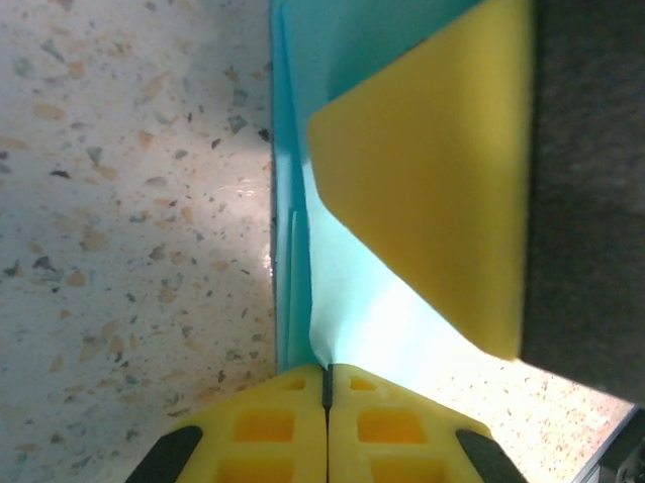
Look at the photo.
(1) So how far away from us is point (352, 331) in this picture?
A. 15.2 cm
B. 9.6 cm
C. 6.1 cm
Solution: B
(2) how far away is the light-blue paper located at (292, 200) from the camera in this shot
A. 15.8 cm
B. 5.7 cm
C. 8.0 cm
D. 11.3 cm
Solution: C
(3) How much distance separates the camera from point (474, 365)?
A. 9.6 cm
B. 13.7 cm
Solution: B
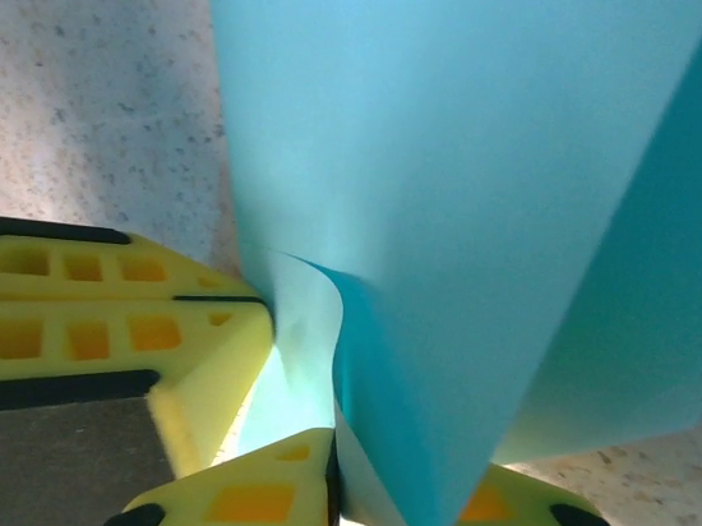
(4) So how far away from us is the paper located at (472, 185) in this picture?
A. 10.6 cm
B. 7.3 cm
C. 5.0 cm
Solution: B
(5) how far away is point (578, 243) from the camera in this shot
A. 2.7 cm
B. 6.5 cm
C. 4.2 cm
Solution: B
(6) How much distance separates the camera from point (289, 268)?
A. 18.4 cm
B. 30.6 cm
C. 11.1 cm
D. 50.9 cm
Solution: C
